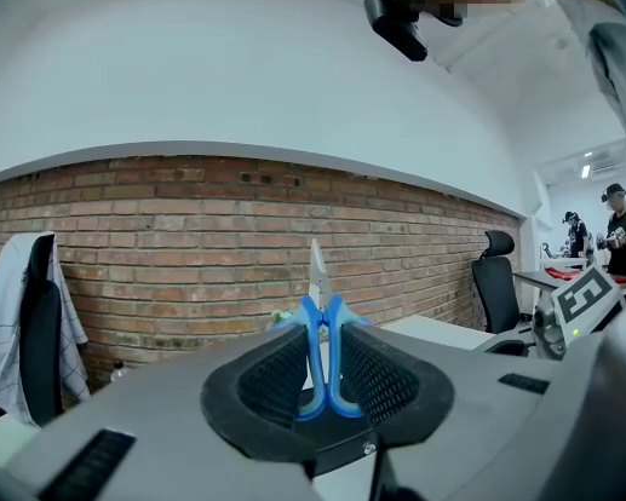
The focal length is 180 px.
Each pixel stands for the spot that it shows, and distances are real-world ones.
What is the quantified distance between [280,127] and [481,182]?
4.777 ft

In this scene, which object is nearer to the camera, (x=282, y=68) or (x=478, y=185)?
(x=282, y=68)

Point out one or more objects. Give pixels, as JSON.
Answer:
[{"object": "scissors", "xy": [320, 355]}]

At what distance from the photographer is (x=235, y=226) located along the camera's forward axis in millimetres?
628

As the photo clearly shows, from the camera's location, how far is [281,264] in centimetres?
67.3

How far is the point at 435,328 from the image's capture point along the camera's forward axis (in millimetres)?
672

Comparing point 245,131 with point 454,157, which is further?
point 454,157

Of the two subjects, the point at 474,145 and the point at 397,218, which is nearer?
the point at 397,218

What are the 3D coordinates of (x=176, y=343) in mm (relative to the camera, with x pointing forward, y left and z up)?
(546, 493, -339)

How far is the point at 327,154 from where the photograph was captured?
592mm

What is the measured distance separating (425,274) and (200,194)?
114.5 centimetres

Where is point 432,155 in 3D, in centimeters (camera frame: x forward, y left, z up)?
(79.1, -64.6, 51.0)

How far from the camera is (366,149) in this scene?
2.114 feet

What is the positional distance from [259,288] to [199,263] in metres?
0.230

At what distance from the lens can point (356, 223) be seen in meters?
0.783

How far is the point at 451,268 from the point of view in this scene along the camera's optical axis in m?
1.011

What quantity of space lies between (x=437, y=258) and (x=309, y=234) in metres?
0.815

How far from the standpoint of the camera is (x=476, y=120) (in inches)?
43.61
